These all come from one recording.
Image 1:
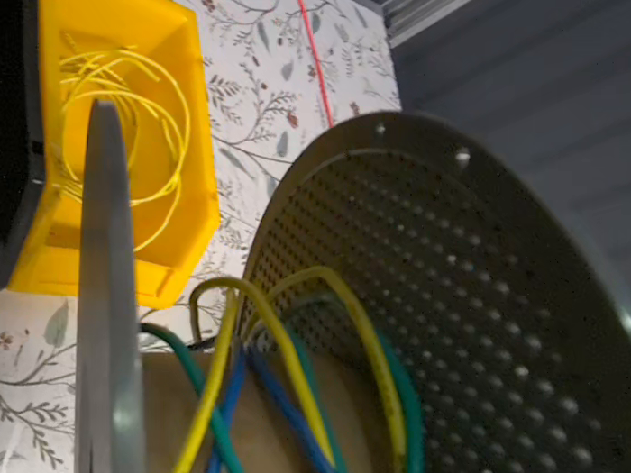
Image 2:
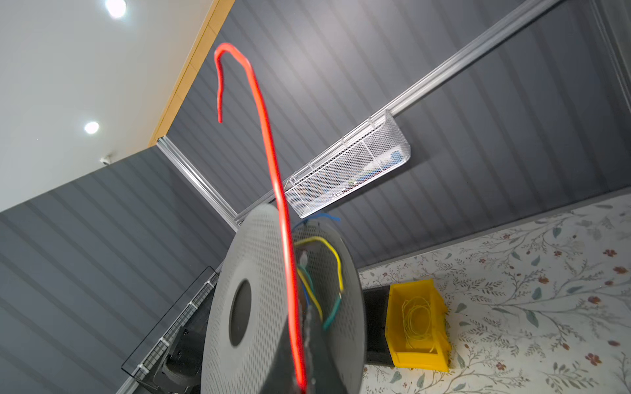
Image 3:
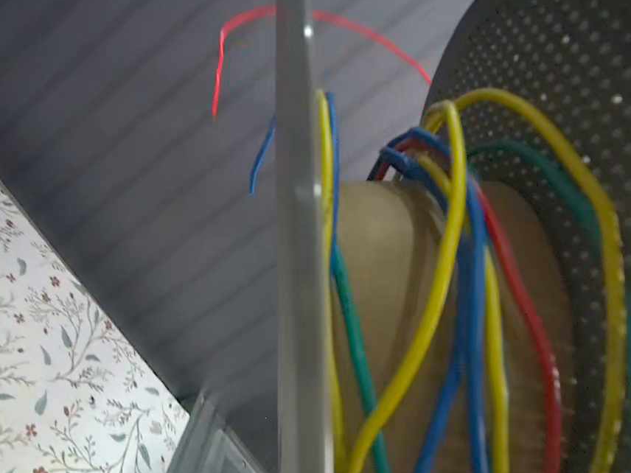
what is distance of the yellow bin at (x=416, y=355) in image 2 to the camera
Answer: 50 cm
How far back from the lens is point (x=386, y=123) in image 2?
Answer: 57 cm
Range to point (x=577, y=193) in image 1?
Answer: 77 cm
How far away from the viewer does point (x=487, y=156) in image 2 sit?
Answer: 59 cm
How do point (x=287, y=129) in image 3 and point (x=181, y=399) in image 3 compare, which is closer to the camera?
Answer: point (x=287, y=129) in image 3
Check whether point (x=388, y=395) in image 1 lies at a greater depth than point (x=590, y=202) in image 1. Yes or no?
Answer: no
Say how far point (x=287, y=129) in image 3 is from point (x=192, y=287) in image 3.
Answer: 76 cm
